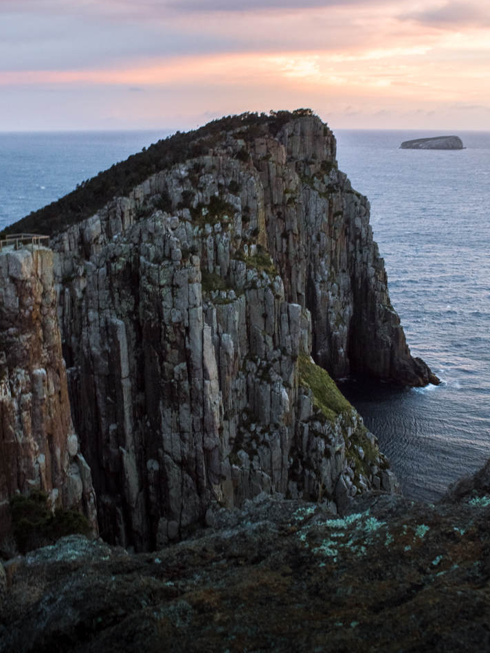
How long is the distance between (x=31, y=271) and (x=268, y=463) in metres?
25.9

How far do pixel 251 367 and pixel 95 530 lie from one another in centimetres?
1984

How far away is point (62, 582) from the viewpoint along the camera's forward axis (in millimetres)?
17294

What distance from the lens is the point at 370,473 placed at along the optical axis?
57503 millimetres

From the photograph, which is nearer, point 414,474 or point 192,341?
point 192,341

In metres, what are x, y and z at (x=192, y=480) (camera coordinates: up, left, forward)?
(-11.66, 3.97, 49.50)

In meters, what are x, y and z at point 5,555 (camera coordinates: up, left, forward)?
(-9.36, 9.83, 26.59)

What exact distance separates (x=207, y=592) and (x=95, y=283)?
3690 cm

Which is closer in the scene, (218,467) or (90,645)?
(90,645)

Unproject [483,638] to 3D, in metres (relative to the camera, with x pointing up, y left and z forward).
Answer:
(-5.86, -4.48, 12.36)

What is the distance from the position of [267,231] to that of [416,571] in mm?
64056

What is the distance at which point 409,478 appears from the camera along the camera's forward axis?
6873 centimetres

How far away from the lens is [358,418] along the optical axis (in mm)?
62290

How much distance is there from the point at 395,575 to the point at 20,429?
82.1 ft

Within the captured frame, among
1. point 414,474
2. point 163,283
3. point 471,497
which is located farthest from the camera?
point 414,474

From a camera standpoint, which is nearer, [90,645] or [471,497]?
[90,645]

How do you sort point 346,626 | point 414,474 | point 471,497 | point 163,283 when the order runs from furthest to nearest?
point 414,474
point 163,283
point 471,497
point 346,626

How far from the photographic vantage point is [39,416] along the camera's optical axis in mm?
36352

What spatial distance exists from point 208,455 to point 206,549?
30.9 meters

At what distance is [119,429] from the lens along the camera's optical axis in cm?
5025

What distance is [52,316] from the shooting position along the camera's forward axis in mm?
36894

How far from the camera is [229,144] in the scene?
245 feet

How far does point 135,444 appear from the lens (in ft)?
167
